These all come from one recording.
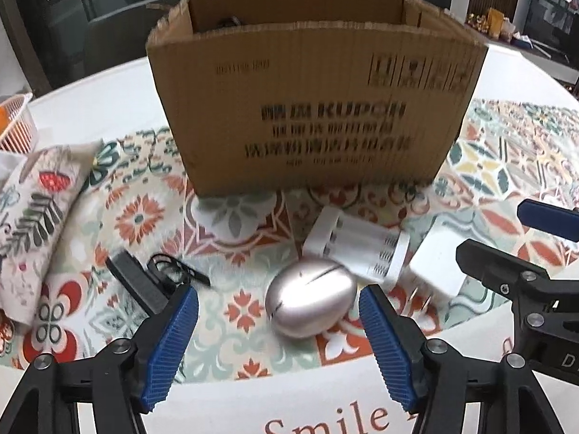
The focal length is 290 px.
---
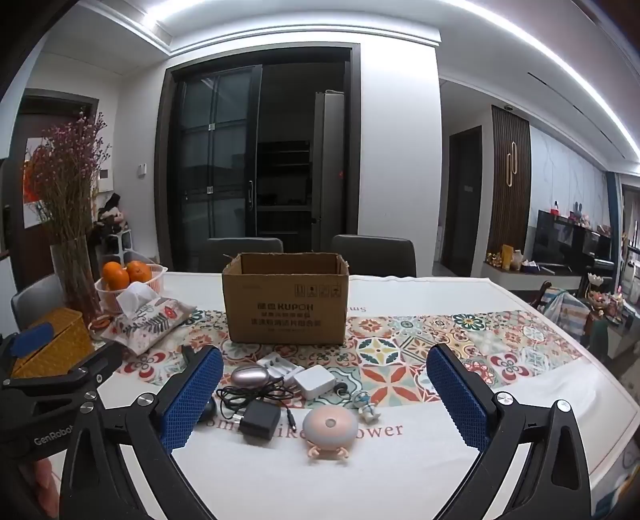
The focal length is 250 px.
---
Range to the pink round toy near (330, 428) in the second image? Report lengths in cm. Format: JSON {"estimate_cm": 25.6}
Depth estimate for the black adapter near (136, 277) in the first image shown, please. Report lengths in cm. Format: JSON {"estimate_cm": 18.7}
